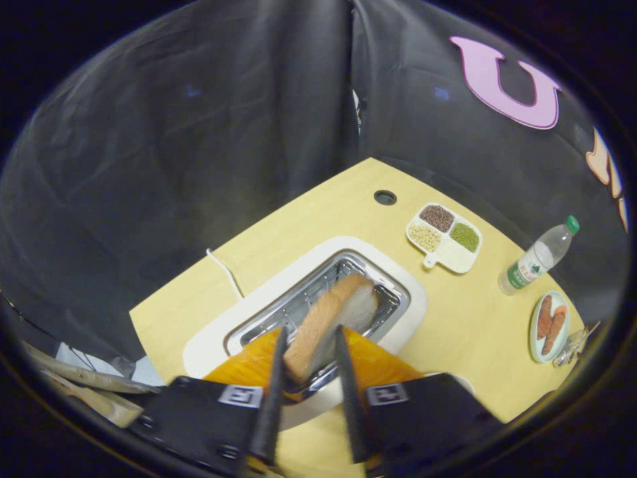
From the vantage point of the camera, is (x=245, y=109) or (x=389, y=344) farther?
(x=245, y=109)

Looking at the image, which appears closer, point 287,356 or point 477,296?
point 287,356

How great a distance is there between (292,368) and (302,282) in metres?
0.093

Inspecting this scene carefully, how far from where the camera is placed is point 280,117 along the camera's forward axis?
515mm

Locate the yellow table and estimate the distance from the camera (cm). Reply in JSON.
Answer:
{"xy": [469, 331], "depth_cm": 26.9}

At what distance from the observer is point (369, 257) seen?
18.4cm

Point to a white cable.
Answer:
[225,269]

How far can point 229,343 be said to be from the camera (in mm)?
141

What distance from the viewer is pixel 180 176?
1.537ft

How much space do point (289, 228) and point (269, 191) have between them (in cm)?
29.9

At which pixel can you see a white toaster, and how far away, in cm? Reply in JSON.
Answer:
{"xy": [216, 338], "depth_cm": 13.8}

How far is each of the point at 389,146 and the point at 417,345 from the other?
2.001 ft

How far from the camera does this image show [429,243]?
36.5 cm

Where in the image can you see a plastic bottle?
(539,255)

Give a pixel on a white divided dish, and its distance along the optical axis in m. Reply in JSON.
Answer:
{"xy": [446, 238], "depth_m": 0.373}

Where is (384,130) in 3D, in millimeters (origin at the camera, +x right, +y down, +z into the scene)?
(198, -375, 555)

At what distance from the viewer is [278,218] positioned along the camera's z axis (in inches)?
18.04

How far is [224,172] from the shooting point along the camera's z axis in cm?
54.2

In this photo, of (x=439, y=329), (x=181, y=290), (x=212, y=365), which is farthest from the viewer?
(x=181, y=290)

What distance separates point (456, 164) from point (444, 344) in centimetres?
51.0

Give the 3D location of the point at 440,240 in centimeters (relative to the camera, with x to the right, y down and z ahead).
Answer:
(23.4, 0.1, 36.9)

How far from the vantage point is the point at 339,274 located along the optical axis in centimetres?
20.0
